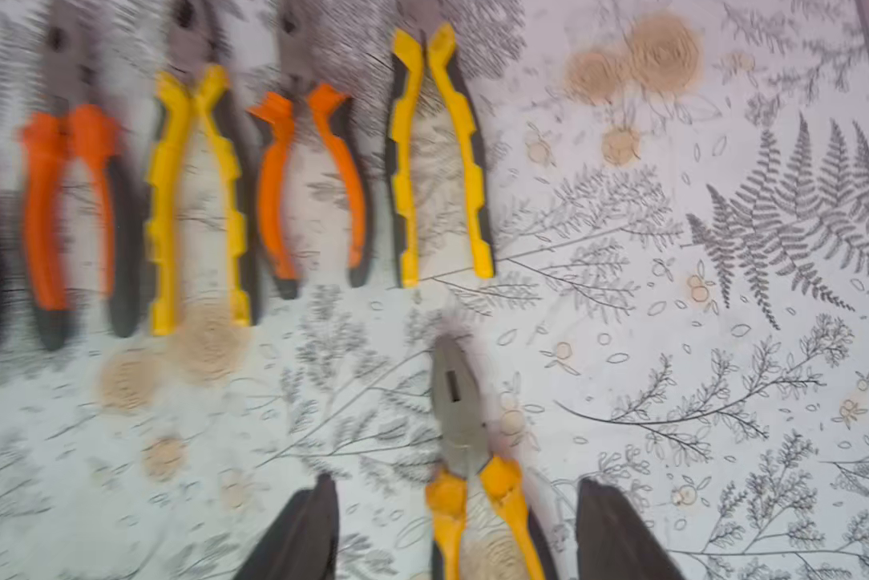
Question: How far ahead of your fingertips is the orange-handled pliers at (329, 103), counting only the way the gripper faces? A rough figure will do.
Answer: Roughly 19 cm.

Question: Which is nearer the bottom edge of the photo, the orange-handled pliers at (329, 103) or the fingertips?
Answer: The fingertips.

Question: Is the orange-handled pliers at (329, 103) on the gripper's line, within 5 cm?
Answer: Nope.

